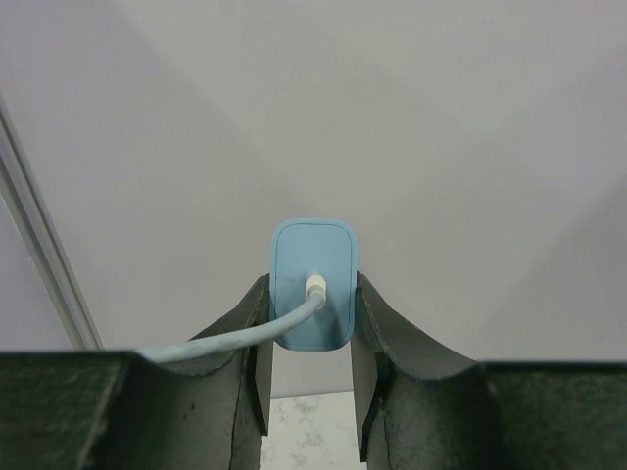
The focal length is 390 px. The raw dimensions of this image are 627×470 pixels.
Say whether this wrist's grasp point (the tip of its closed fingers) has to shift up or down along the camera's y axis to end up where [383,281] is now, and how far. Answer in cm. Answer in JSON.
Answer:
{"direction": "down", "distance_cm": 5.7}

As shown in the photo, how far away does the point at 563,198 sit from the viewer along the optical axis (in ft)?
1.969

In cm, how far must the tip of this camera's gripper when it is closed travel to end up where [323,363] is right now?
63.2

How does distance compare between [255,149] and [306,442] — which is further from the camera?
[306,442]

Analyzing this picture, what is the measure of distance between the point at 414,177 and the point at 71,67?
457mm

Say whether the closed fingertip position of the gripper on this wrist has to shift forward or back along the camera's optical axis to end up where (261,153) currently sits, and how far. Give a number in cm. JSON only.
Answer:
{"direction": "forward", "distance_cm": 36.7}

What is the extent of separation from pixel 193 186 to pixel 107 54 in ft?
0.601

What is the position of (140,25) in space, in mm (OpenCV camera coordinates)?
(-201, -238, 428)

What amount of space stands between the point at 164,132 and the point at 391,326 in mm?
478

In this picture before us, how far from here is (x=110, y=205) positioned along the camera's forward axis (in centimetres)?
53.3

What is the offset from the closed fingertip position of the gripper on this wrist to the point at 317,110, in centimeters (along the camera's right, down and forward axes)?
(0.0, -18.2, 34.5)

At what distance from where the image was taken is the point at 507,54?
1.583ft

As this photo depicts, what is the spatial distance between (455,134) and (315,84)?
0.672 ft

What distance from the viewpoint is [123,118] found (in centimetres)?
47.7

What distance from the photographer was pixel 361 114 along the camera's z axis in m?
0.503

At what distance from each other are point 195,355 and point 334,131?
0.468 m

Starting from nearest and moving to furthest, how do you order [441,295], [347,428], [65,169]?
[347,428] < [65,169] < [441,295]

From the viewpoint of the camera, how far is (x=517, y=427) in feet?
0.102

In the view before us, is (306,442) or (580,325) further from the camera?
(580,325)

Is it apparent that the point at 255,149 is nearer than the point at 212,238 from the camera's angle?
Yes

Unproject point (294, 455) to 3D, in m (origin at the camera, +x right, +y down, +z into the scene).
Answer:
(-0.043, 0.385, 0.668)

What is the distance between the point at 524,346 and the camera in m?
0.771

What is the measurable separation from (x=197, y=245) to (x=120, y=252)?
4.55 inches

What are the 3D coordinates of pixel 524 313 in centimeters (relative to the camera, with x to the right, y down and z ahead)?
(38.9, 14.6, 72.2)

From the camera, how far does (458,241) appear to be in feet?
2.043

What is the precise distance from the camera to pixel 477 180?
570 mm

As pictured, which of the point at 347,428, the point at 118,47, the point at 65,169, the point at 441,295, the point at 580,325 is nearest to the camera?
the point at 347,428
